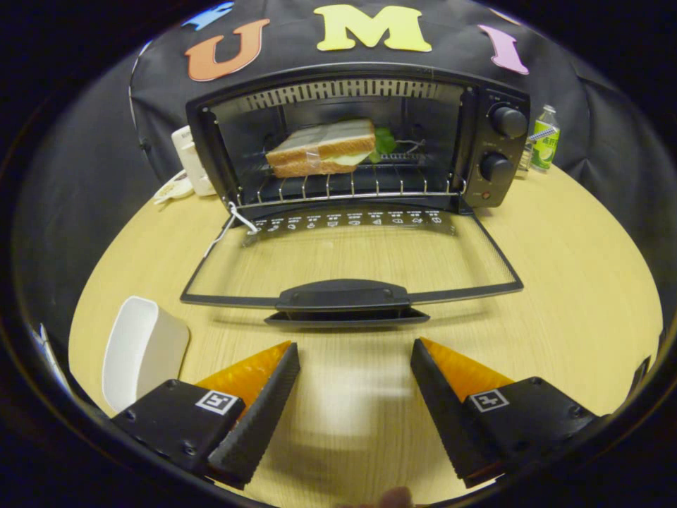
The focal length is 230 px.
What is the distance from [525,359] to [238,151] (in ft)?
1.129

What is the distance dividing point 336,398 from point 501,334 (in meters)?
0.133

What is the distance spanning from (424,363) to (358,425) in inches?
2.47

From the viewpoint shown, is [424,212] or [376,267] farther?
[424,212]

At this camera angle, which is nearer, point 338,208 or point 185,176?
point 338,208

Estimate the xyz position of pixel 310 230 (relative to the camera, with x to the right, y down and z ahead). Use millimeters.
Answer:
(-28, -27, 229)

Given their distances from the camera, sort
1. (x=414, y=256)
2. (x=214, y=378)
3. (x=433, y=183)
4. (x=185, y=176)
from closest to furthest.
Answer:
1. (x=214, y=378)
2. (x=414, y=256)
3. (x=433, y=183)
4. (x=185, y=176)

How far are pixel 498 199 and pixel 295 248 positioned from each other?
226mm

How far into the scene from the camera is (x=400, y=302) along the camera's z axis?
13.1 centimetres

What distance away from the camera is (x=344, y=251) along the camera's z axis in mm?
199

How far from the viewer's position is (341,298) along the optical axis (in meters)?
0.140

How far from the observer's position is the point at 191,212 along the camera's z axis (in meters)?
0.322

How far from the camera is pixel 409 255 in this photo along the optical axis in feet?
0.612

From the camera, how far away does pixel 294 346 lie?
0.137m

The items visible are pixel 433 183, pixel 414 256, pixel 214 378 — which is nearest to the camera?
pixel 214 378

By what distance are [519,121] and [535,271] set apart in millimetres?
168

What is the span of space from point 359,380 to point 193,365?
0.134 m

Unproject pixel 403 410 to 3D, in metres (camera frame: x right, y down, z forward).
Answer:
(0.038, 0.112, 0.107)

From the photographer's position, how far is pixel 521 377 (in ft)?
0.335

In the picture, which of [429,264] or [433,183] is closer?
[429,264]

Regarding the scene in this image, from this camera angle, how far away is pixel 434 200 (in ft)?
0.747

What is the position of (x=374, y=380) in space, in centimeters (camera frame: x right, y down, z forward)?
(2.2, 9.4, 12.7)

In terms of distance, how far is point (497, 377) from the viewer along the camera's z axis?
0.255 ft
